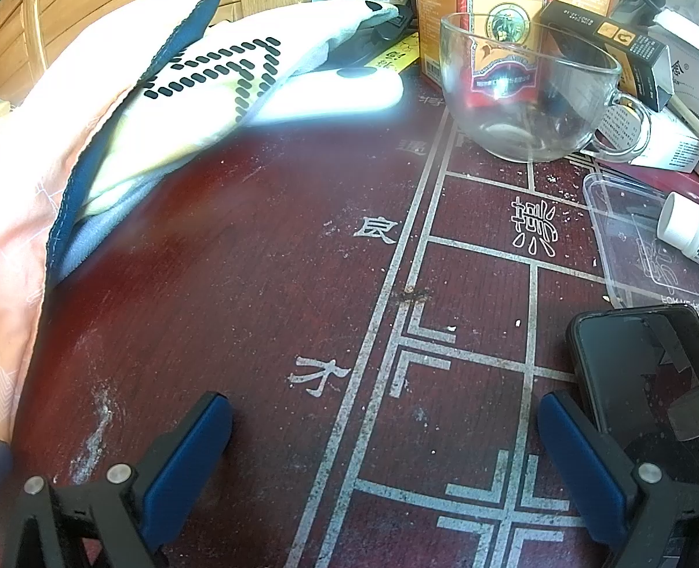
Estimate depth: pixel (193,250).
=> 0.145 meters
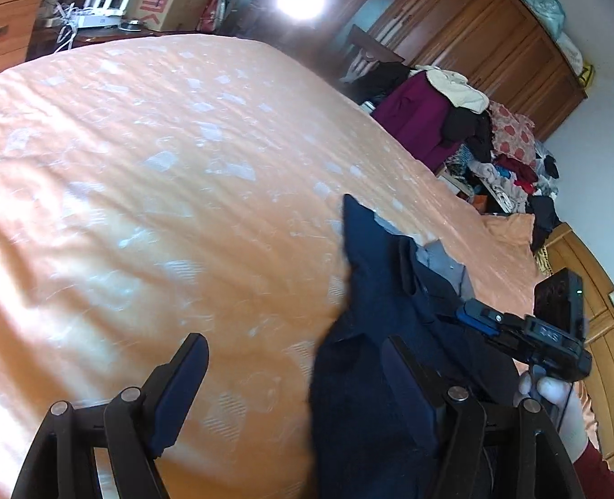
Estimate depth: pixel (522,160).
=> 1.411 meters
